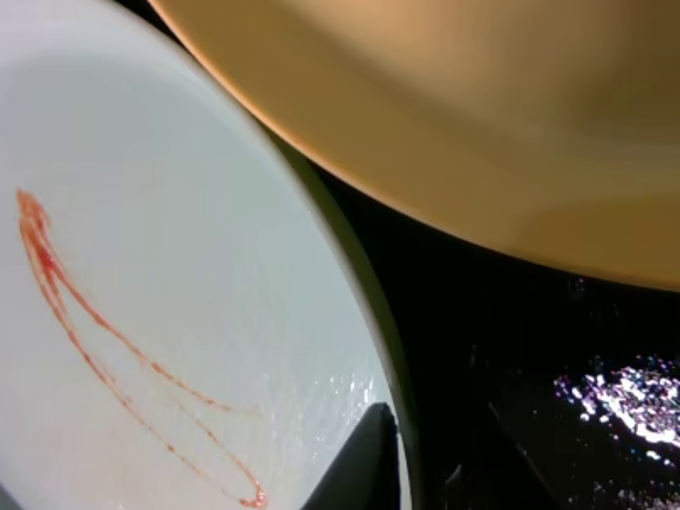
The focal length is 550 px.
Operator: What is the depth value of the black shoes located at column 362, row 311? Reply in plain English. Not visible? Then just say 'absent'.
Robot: absent
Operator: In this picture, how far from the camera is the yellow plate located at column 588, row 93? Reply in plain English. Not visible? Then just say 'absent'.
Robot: It's about 7.3 cm away.
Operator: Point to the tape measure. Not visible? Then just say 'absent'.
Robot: absent
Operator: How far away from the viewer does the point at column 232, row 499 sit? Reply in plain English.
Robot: Roughly 13.8 cm.
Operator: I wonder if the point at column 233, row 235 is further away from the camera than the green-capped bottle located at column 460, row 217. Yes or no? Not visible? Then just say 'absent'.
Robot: absent
